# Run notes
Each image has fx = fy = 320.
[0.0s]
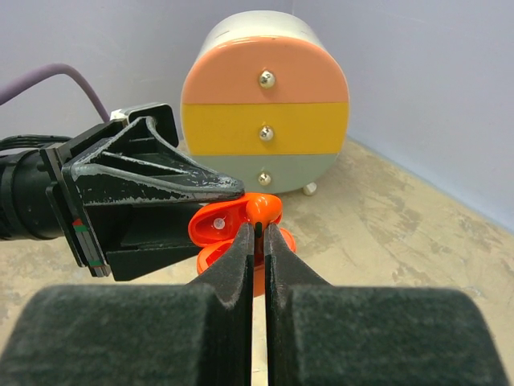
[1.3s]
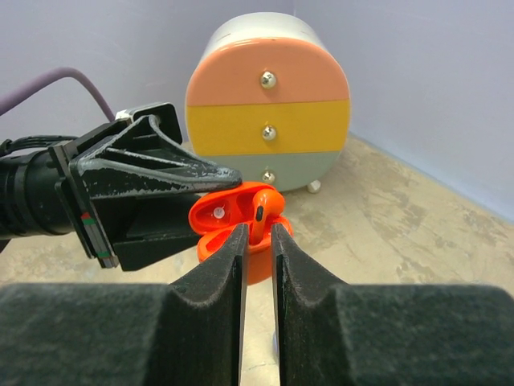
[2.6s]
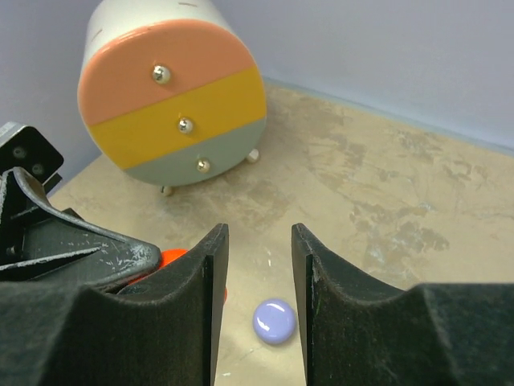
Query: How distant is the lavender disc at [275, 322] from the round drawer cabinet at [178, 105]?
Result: My estimate is 28.4 cm.
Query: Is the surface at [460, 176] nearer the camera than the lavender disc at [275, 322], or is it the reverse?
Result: The lavender disc at [275, 322] is closer to the camera.
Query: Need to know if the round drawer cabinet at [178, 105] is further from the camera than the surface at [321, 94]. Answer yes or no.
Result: no
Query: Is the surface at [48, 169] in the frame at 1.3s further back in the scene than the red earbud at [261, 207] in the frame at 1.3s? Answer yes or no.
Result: yes
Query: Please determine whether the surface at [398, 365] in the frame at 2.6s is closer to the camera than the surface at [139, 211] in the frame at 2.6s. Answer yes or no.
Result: yes
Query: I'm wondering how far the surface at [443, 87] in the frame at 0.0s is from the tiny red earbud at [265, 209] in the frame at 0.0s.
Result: 50.2 cm
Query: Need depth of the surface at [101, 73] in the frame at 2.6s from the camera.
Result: Its depth is about 33.8 cm.
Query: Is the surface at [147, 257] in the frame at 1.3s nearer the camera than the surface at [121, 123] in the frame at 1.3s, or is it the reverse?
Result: The surface at [147, 257] in the frame at 1.3s, by the look of it.
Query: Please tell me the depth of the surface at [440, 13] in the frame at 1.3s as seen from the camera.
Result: I'd say 47.4 cm.
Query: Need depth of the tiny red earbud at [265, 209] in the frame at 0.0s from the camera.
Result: 14.4 cm or so.
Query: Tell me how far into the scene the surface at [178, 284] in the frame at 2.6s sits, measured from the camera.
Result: Around 7.9 cm.
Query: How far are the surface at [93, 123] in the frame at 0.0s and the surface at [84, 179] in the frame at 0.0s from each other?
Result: Roughly 51.1 cm in a straight line.
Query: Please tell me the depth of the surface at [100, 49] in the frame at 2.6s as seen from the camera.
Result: Depth: 33.0 cm.
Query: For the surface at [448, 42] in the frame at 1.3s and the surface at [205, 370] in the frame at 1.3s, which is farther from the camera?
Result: That would be the surface at [448, 42] in the frame at 1.3s.
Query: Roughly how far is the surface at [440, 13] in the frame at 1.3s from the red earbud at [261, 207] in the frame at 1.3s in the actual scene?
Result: Around 50.8 cm, point to point.
